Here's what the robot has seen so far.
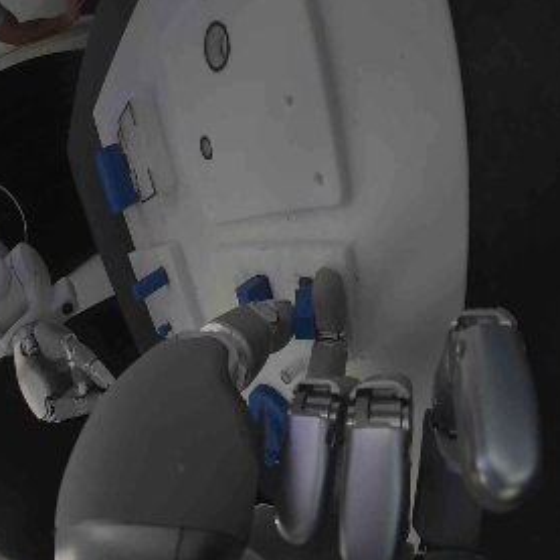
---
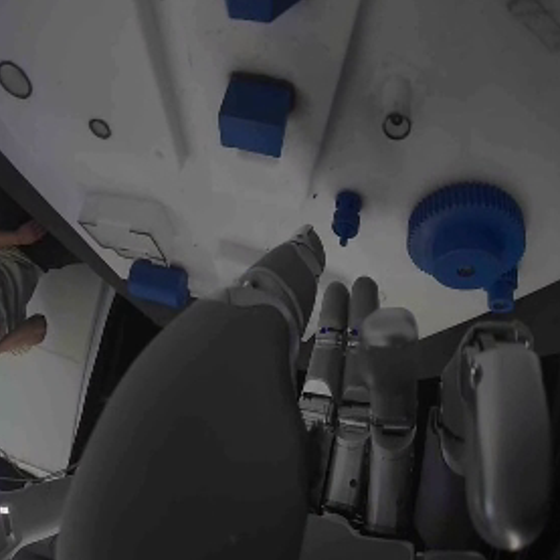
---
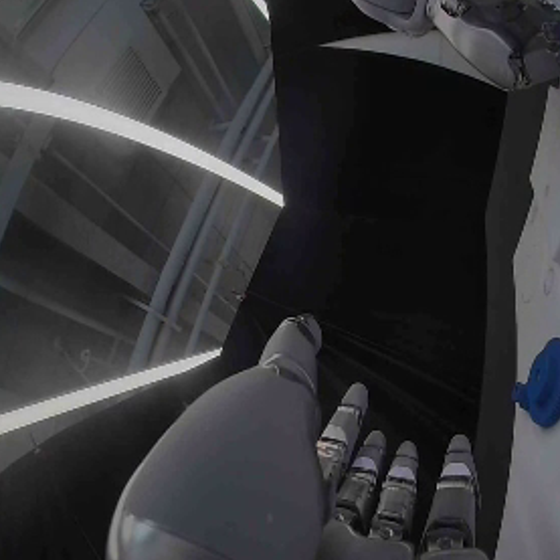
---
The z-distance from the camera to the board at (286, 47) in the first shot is 10.7 centimeters.
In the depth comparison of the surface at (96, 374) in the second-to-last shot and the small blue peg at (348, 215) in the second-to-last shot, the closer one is the small blue peg at (348, 215) in the second-to-last shot.
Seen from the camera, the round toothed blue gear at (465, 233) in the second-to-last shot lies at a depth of 10.5 centimeters.
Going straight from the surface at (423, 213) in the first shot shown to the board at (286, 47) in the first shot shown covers 7.9 centimeters.
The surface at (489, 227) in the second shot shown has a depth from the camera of 10.0 centimeters.
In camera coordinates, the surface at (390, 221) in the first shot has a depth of 11.0 centimeters.
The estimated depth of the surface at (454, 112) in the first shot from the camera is 8.0 centimeters.
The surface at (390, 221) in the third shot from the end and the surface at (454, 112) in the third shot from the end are 4.3 centimeters apart.
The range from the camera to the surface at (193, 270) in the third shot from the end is 24.4 centimeters.
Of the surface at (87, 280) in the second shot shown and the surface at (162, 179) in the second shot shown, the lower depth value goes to the surface at (162, 179) in the second shot shown.
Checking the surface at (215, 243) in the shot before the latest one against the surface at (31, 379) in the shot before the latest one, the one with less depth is the surface at (215, 243) in the shot before the latest one.
